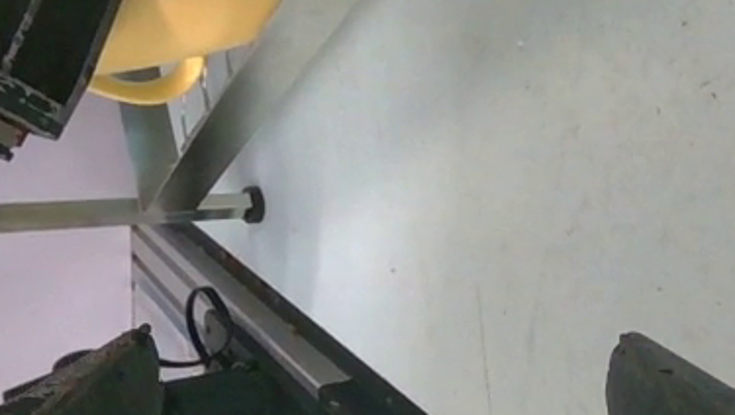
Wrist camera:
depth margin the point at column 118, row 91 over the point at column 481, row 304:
58 mm.
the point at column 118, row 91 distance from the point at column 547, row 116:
210 mm.
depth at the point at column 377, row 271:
418 mm.
